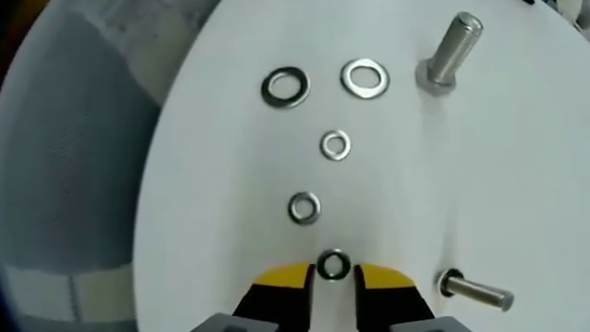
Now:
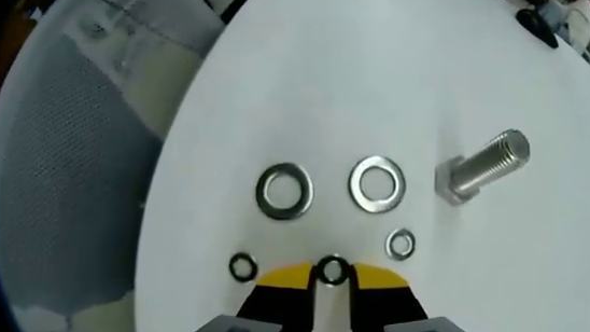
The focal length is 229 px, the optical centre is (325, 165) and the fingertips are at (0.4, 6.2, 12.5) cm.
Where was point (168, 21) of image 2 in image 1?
out of view
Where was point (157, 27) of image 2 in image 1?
out of view
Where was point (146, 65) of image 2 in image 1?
[153, 33]
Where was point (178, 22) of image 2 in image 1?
out of view
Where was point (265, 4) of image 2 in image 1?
out of view
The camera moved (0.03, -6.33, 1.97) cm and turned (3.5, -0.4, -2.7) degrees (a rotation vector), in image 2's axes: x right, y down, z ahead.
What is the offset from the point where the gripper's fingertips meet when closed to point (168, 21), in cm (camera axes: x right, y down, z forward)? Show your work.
Same point in image 1: out of view, so can't triangulate
Depth by eye ~ 15.4 cm
Right of the camera ~ -15.9 cm
Down from the camera ~ -14.6 cm
From the fingertips = (right, down, depth) - fingertips = (-15.9, -14.6, 15.4) - (0.4, 6.2, 12.5) = (-16.3, -20.8, 2.9) cm
Is that point where the fingertips would close? no
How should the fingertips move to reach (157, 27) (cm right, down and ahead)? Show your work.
Same point in image 1: out of view, so can't triangulate
Depth by eye ~ 14.7 cm
Right of the camera ~ -16.5 cm
Down from the camera ~ -13.6 cm
From the fingertips = (right, down, depth) - fingertips = (-16.5, -13.6, 14.7) - (0.4, 6.2, 12.5) = (-16.9, -19.8, 2.2) cm
Is that point where the fingertips would close? no
